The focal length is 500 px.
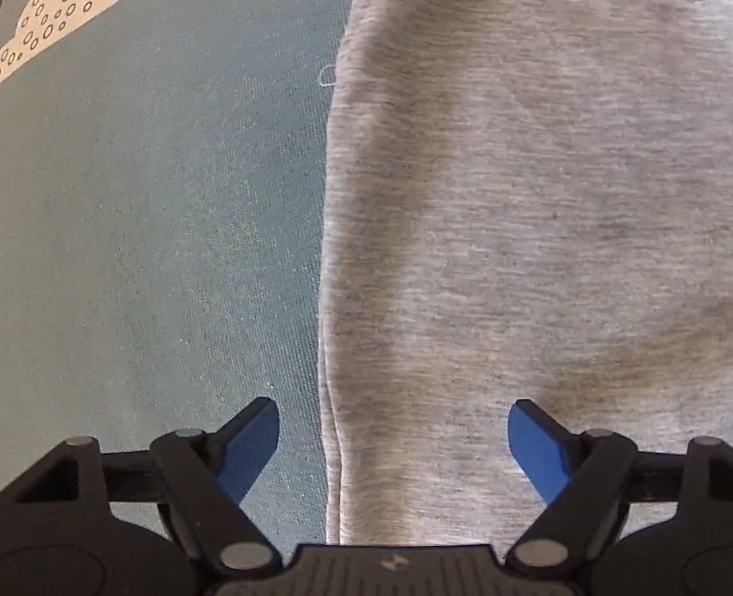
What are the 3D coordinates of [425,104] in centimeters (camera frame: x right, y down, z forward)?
(2.3, -7.7, 18.8)

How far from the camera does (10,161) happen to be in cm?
31.5

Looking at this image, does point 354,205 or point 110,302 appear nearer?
point 354,205

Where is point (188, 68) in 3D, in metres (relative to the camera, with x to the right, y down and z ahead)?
(-0.109, -0.137, 0.267)

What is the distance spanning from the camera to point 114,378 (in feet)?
0.924

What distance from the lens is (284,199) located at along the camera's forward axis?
249 mm

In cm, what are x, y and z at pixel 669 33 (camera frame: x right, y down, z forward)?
(12.3, -10.9, 15.8)

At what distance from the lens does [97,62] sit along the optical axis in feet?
0.948

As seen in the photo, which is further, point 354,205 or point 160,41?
point 160,41

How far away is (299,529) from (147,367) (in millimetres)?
126

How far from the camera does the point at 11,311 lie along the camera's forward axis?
0.314m

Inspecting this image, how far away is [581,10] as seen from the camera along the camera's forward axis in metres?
0.166

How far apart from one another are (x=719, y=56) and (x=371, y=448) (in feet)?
0.732

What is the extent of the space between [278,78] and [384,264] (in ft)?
0.438

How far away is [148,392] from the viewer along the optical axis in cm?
27.4

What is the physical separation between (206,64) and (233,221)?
3.93 inches

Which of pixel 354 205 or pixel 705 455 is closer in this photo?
pixel 705 455

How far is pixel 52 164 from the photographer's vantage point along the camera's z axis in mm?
298

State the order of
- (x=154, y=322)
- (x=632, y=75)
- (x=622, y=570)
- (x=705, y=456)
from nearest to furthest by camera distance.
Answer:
1. (x=622, y=570)
2. (x=705, y=456)
3. (x=632, y=75)
4. (x=154, y=322)

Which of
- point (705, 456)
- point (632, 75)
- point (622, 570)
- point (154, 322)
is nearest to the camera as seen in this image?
point (622, 570)

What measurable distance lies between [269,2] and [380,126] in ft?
0.459

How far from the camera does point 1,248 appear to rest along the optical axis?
1.042 ft

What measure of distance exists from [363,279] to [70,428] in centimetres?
24.9
